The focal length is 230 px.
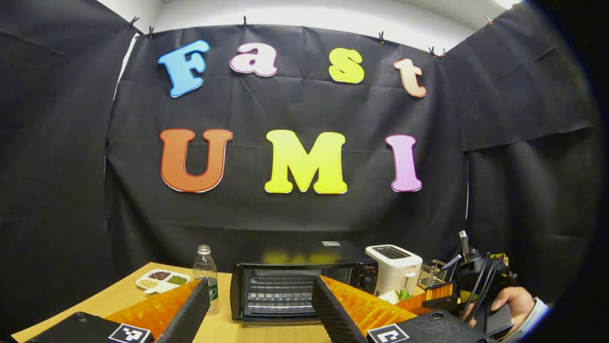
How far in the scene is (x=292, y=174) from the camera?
0.956 meters

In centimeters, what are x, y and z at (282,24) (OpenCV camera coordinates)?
(-8.1, -98.0, 108.7)

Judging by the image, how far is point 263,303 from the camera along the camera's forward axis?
0.498m

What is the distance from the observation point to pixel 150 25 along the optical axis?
961mm

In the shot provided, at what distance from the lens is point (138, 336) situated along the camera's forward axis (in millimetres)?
45

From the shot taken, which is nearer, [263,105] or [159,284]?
[159,284]

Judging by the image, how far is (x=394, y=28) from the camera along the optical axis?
1.225 metres

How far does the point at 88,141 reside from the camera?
2.019ft

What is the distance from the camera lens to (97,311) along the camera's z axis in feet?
0.920

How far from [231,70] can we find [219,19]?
540mm

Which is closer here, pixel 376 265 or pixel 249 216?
pixel 376 265

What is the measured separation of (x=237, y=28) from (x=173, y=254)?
137.0 centimetres

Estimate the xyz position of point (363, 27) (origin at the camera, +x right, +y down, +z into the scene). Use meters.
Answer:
(0.443, -1.077, 1.210)

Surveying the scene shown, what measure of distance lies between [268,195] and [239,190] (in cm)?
12.1

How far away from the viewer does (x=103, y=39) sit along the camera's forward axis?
1.879 feet

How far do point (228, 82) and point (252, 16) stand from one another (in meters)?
0.620

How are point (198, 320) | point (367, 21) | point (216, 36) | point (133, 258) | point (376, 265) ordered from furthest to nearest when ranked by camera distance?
point (367, 21), point (216, 36), point (133, 258), point (376, 265), point (198, 320)
